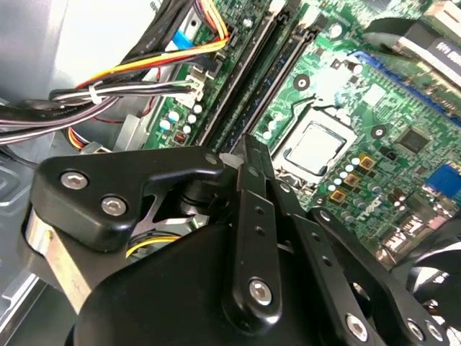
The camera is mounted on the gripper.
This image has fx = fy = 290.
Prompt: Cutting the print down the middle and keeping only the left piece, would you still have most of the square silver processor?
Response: no

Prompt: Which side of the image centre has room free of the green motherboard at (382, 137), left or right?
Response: left

